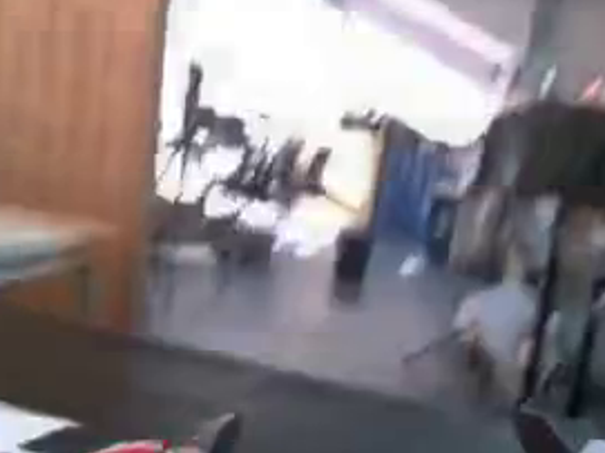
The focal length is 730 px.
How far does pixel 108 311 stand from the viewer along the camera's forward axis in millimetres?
1360

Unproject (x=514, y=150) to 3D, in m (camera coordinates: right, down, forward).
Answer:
(0.933, -0.332, 3.158)

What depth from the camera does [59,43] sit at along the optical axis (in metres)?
1.607

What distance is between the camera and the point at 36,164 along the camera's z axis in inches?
64.70

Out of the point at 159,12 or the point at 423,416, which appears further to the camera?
the point at 159,12

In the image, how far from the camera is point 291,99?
566.3 cm

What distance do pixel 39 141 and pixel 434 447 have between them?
133.6cm

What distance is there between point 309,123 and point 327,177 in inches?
17.56

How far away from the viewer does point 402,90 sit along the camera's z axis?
565.5 centimetres

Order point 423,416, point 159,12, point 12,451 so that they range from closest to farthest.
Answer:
point 12,451, point 423,416, point 159,12

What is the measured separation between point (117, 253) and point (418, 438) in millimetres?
935

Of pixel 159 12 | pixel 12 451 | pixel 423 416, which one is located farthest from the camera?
pixel 159 12

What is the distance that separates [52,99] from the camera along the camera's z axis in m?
1.624

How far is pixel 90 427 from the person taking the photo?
49.8cm

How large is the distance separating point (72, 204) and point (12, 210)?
0.983 feet

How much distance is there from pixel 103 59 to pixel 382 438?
127.7 cm

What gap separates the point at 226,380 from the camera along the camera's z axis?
24.79 inches

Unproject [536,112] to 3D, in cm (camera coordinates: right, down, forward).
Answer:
(76.6, -37.0, 234.5)

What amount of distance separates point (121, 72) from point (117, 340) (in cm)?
103.2

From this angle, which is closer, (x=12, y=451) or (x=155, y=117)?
(x=12, y=451)

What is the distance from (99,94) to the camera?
1614mm

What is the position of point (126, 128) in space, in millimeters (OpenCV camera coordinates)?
(-382, -212, 1620)
